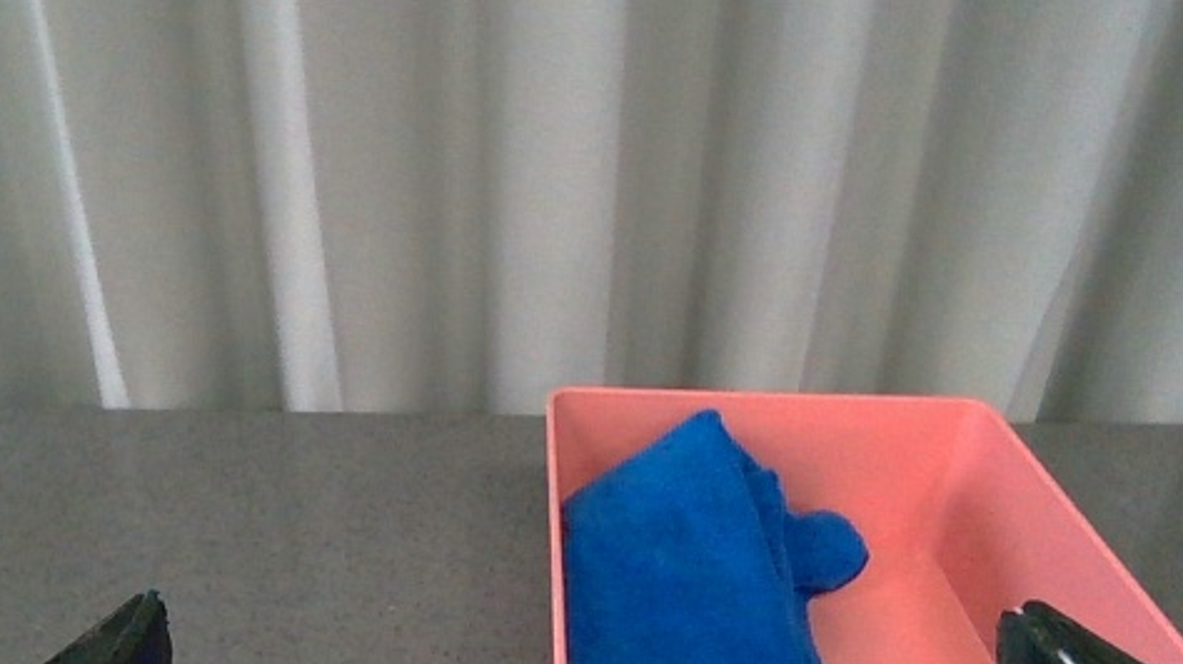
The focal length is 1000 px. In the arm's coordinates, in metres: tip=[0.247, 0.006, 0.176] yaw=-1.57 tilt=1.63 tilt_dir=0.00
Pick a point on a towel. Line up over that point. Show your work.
Towel: pixel (705, 655)
Where the gripper would land: below the picture
Offset right in the picture ~ 0.081 m
Offset up in the picture ~ 0.249 m
Picture right, in the arm's axes = (cos(yaw), sin(yaw)) = (cos(-1.57), sin(-1.57)) = (0.001, -1.000)
Picture up, in the arm's axes = (-sin(yaw), cos(yaw)) = (1.000, 0.001)
Move = offset right * picture right + offset up * picture up = 0.081 * (0.001, -1.000) + 0.249 * (1.000, 0.001) = (0.249, -0.081) m
Target = tip + move = (0.247, 0.006) + (0.249, -0.081) = (0.496, -0.075) m
Distance to move = sqrt(0.249**2 + (-0.081)**2) = 0.262 m
Lined up already (within 0.02 m)? 0.262 >= 0.02, so no
